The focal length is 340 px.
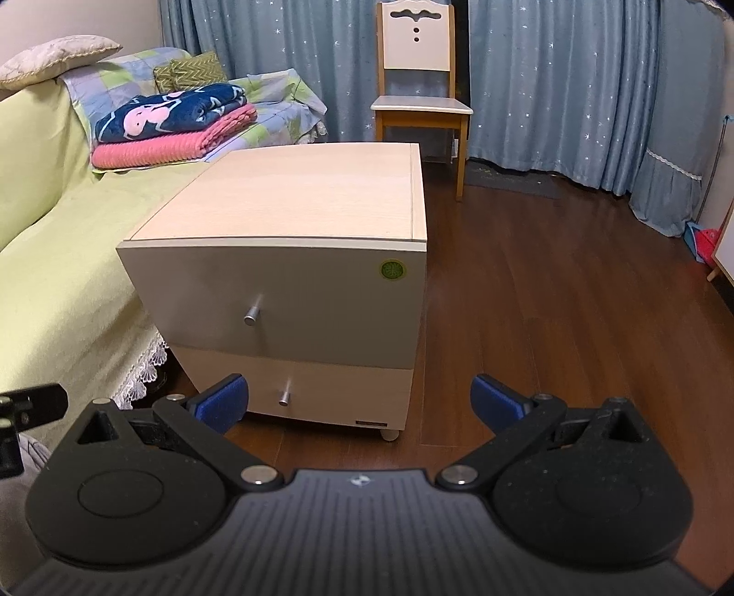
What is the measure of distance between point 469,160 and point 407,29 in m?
0.814

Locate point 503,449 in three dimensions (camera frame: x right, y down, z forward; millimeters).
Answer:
(30, 33, 63)

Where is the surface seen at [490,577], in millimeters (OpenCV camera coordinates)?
(17, 38, 32)

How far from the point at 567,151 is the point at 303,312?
1.860 metres

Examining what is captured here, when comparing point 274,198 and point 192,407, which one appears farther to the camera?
point 274,198

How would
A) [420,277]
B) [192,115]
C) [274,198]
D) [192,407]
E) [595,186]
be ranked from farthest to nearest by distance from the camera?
1. [595,186]
2. [192,115]
3. [274,198]
4. [420,277]
5. [192,407]

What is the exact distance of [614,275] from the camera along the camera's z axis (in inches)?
39.97

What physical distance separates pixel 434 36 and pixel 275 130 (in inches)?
34.93

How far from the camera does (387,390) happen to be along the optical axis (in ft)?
1.598

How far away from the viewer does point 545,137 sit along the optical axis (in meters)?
1.518

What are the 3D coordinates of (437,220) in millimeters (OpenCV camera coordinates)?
(300, -302, 1316)

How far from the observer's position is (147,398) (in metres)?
0.649

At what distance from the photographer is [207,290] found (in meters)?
0.396

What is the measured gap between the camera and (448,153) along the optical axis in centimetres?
168.5

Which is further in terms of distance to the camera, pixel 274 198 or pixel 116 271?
pixel 116 271

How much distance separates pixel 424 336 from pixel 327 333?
0.506 metres

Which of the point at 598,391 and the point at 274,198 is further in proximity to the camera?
the point at 598,391

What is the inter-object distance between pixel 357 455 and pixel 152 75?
5.292ft

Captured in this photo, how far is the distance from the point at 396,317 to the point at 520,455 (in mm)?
320

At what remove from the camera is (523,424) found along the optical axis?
0.233 feet

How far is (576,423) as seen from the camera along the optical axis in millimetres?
73

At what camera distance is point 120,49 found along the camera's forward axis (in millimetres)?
796

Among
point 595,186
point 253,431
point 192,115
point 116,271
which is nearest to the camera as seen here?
point 116,271
